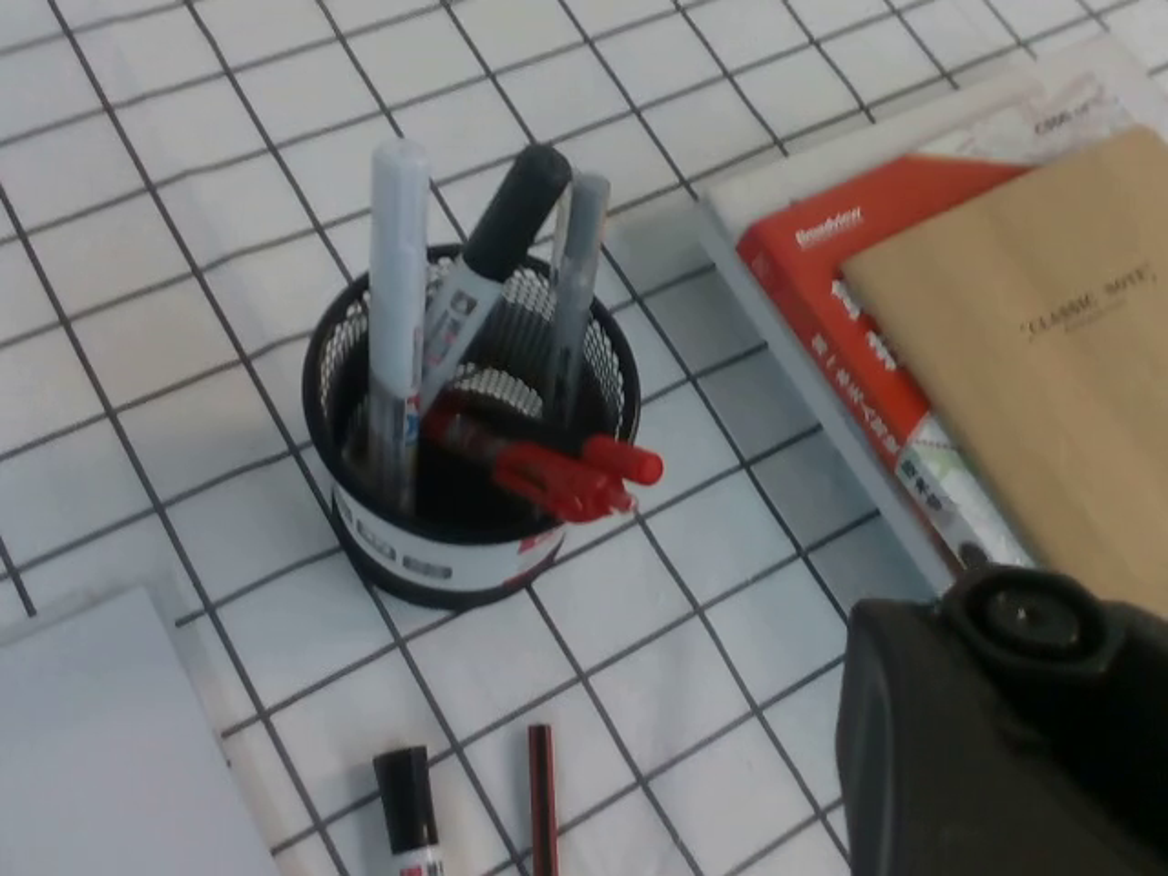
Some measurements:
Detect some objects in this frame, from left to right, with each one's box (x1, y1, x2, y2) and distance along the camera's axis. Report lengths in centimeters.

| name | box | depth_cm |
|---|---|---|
| white book | [0, 589, 277, 876] | 33.5 |
| black mesh pen holder | [303, 246, 641, 610] | 29.6 |
| white marker | [369, 141, 429, 513] | 26.6 |
| white marker | [372, 746, 443, 876] | 33.7 |
| white marker | [420, 144, 571, 414] | 27.5 |
| red pen | [423, 405, 635, 522] | 28.5 |
| red pen | [442, 392, 664, 485] | 28.6 |
| black pencil | [527, 725, 558, 876] | 35.5 |
| clear gray pen | [544, 172, 611, 427] | 29.1 |
| white book | [697, 36, 1164, 591] | 41.0 |
| red book | [737, 153, 1029, 471] | 38.6 |
| brown notebook | [843, 128, 1168, 617] | 38.3 |

